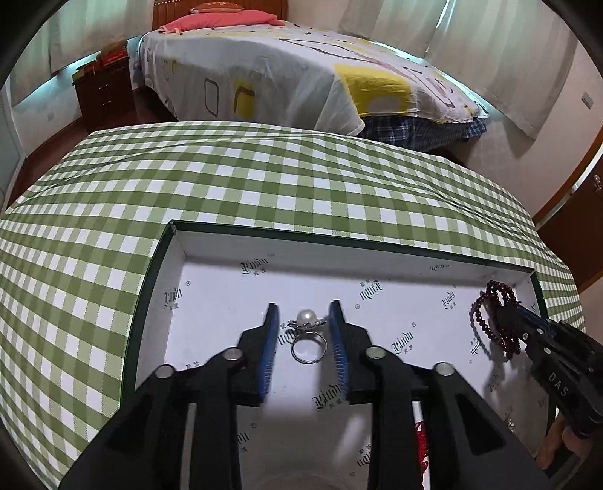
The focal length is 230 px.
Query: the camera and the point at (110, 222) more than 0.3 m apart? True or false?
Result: False
